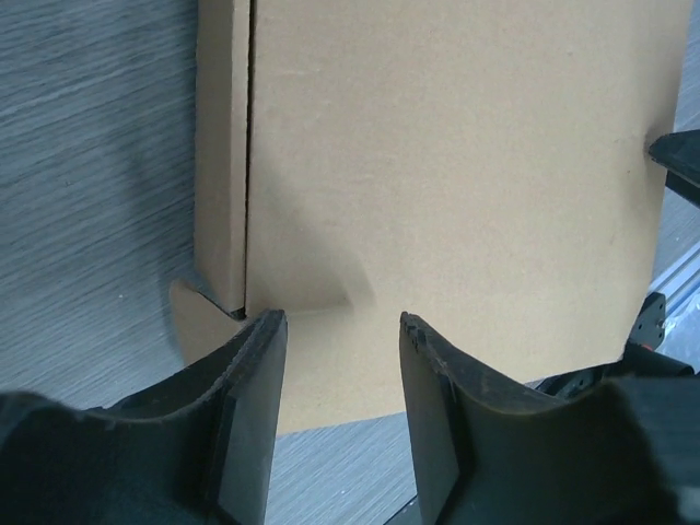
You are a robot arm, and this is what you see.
> The surface at x=551, y=347: how much farther than the surface at x=164, y=202?
(1) 0.052 meters
(2) 0.008 meters
(3) 0.028 meters
(4) 0.015 meters
(1) 0.052 meters
> Say how much deeper the surface at x=642, y=314 sits than the surface at x=214, y=255.
(1) 0.194 meters
(2) 0.134 meters
(3) 0.093 meters
(4) 0.279 meters
(4) 0.279 meters
> Please compute the straight-line distance between the surface at x=164, y=202 and the surface at x=483, y=22.
(1) 0.318 meters
(2) 0.146 meters
(2) 0.146 meters
> As seen in the photo, which lies farther from the camera: the surface at x=596, y=372 or the surface at x=483, y=22?
(1) the surface at x=483, y=22
(2) the surface at x=596, y=372
(2) the surface at x=596, y=372
> Where along the depth axis is the surface at x=578, y=77, counting from the camera?
(1) 0.199 meters
(2) 0.410 meters
(3) 0.097 meters
(4) 0.841 meters
(1) 0.199 meters
> For the log: distance between the surface at x=642, y=314 and the surface at x=214, y=255?
(1) 0.451 meters
(2) 0.633 meters
(1) 0.451 meters
> If you measured straight from the surface at x=596, y=372 to the surface at x=578, y=77 with a ruler, what would you get?
(1) 0.311 meters
(2) 1.233 meters
(3) 0.620 meters
(4) 2.453 meters
(1) 0.311 meters
